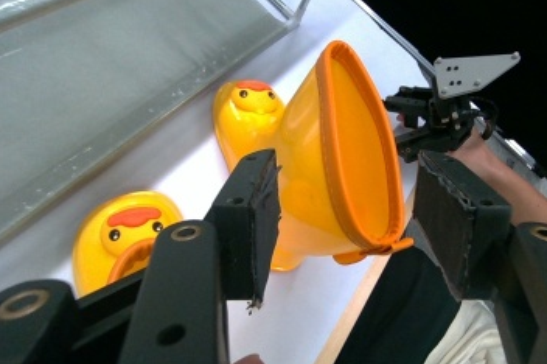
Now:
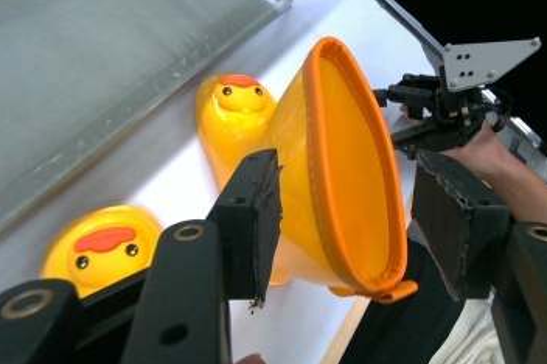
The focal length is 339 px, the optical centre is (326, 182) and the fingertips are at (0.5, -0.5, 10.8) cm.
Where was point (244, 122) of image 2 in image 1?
[257, 121]
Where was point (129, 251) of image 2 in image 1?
[155, 227]
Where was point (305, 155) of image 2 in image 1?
[318, 143]
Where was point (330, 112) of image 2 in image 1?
[337, 104]
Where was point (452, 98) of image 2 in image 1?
[444, 105]
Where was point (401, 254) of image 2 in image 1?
[399, 218]
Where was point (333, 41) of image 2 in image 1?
[341, 44]
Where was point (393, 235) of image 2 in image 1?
[392, 204]
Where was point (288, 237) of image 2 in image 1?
[300, 219]
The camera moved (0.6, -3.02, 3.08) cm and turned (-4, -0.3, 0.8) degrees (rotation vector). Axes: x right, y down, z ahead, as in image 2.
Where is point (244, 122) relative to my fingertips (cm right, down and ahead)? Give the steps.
In image 1: (257, 121)
Lens distortion: small
With the camera's turn undone = (257, 121) rotated by (4, 0.3, -0.8) degrees = (257, 97)
Parallax in y = 97 - 122 = -25 px
Pixels from centre = 97 - 182 = -85 px
Depth = (focal length * move down - pixels from centre * move ahead) / parallax = (339 * (-3.02) - (-85) * 3.08) / (-25) = (-1023.78 - (-261.8)) / (-25) = -761.98 / (-25) = 30.5 cm
Right of the camera = (x - centre x) * depth / focal length = (244 - 326) * 30.5 / 339 = -7.4 cm
Down from the camera = (y - centre y) * depth / focal length = (122 - 182) * 30.5 / 339 = -5.4 cm
From the fingertips = (right, down, depth) - fingertips = (-7.4, -5.4, 30.5) - (0.5, -0.5, 10.8) = (-7.9, -4.9, 19.7) cm
Between the fingers? no
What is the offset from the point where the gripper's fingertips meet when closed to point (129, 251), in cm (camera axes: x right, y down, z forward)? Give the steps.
In image 1: (155, 227)
Lens distortion: small
With the camera's turn undone = (155, 227) rotated by (4, 0.3, -0.8) degrees = (159, 205)
Parallax in y = 205 - 251 = -46 px
Pixels from centre = 205 - 182 = 23 px
Depth = (focal length * move down - pixels from centre * move ahead) / parallax = (339 * (-3.02) - 23 * 3.08) / (-46) = (-1023.78 - 70.84) / (-46) = -1094.62 / (-46) = 23.8 cm
Right of the camera = (x - centre x) * depth / focal length = (129 - 326) * 23.8 / 339 = -13.8 cm
Down from the camera = (y - centre y) * depth / focal length = (251 - 182) * 23.8 / 339 = 4.8 cm
From the fingertips = (right, down, depth) - fingertips = (-13.8, 4.8, 23.8) - (0.5, -0.5, 10.8) = (-14.3, 5.3, 13.0) cm
Between the fingers? no
